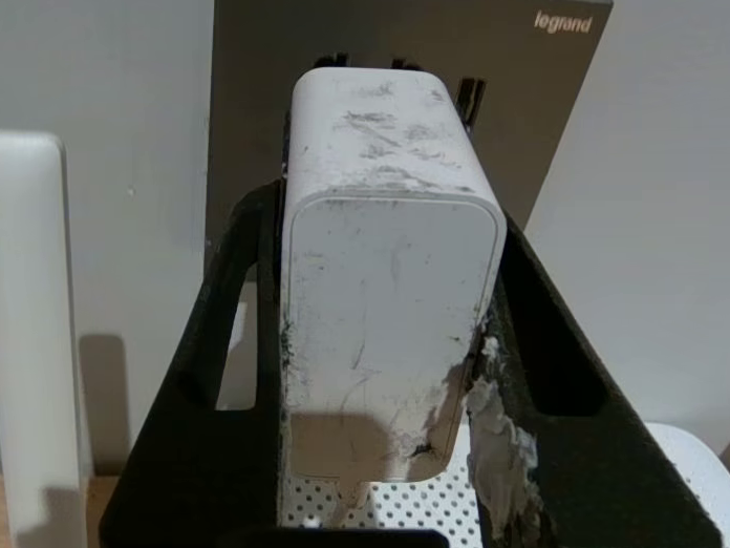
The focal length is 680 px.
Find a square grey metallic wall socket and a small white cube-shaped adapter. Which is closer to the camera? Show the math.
Square grey metallic wall socket: pixel (406, 27), depth ≈ 14.7 cm
Small white cube-shaped adapter: pixel (388, 269), depth ≈ 9.3 cm
Comparison: 9.3 < 14.7
Answer: small white cube-shaped adapter
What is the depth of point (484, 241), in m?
0.091
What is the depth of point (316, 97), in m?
0.113
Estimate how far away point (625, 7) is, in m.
0.156
